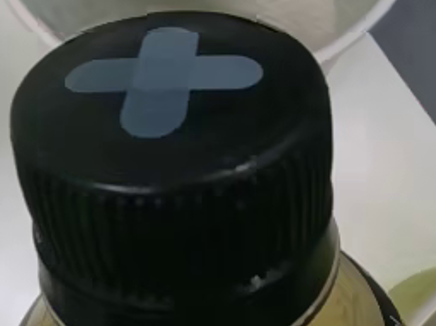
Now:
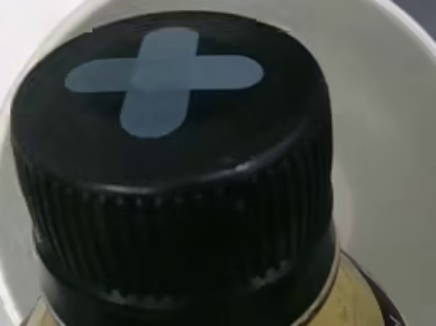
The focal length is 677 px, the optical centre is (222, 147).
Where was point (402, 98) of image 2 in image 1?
out of view
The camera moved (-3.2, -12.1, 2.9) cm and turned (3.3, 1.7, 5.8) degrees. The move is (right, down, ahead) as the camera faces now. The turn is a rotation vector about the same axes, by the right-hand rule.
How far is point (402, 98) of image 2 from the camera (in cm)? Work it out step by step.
Match in image 1: out of view, so can't triangulate
Depth ≈ 31.0 cm
